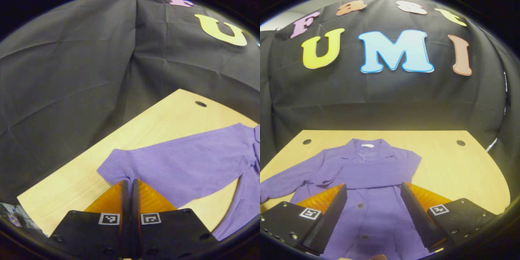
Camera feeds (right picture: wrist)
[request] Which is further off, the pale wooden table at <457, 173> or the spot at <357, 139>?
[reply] spot at <357, 139>
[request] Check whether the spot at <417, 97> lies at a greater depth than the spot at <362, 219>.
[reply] Yes.
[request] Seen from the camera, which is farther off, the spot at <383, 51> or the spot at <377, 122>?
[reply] spot at <377, 122>
